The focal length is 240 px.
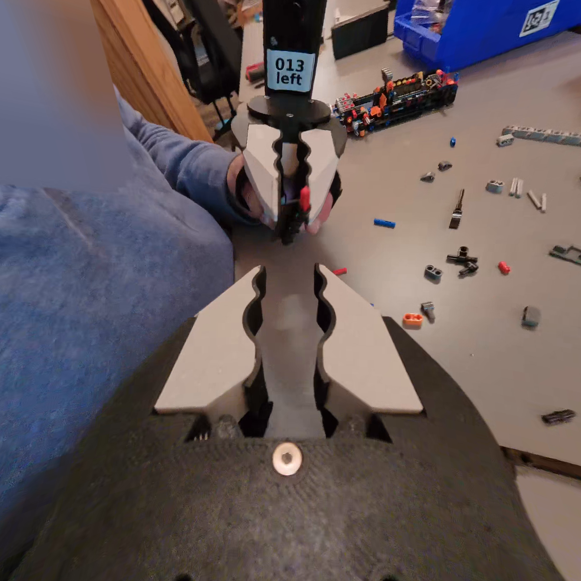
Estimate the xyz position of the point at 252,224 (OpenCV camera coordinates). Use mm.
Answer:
(-52, -91, 335)

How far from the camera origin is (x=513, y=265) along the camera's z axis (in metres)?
0.216

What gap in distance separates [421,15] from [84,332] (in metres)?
0.697

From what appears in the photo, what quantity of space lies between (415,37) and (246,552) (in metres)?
0.679

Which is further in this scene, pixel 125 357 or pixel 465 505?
pixel 125 357

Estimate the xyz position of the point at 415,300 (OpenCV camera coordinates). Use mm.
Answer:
(115, 9, 224)

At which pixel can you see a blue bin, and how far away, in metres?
(471,31), 0.376 metres

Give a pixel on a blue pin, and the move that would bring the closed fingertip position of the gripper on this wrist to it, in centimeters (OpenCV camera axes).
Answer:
(384,223), offset (10.7, -6.2, 12.5)

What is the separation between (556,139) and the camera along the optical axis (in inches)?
10.81

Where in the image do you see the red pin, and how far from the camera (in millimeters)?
[304,198], 128 millimeters

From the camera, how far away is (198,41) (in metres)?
2.081

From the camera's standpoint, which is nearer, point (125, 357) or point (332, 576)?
point (332, 576)

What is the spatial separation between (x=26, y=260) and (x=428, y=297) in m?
0.286

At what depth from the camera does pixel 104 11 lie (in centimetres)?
43.1

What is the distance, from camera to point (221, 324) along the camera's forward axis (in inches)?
3.50

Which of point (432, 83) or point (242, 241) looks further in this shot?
point (432, 83)

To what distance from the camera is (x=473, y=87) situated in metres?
0.380

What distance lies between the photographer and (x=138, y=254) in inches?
7.75

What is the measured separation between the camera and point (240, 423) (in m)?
0.205

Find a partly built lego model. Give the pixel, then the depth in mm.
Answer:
(399, 97), 372 mm

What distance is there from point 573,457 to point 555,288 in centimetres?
12.3
